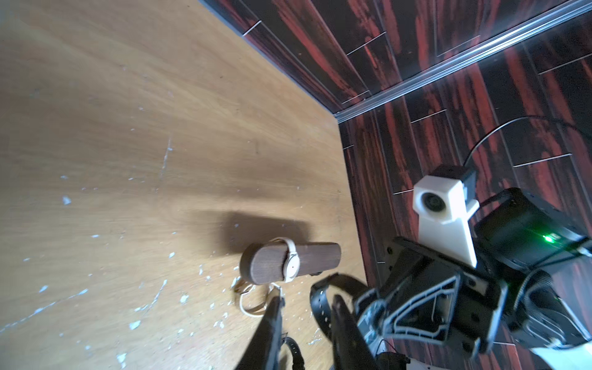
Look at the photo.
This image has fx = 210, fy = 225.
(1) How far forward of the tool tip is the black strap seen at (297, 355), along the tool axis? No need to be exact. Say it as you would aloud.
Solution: One hundred thirty-six millimetres
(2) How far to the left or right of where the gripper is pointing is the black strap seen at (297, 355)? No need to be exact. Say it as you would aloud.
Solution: Left: eleven millimetres
